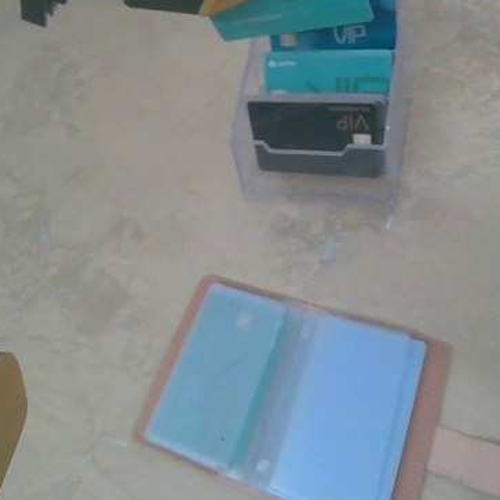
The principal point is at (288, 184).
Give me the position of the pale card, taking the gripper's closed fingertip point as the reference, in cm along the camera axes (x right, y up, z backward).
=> [-3.4, -7.3, -21.9]
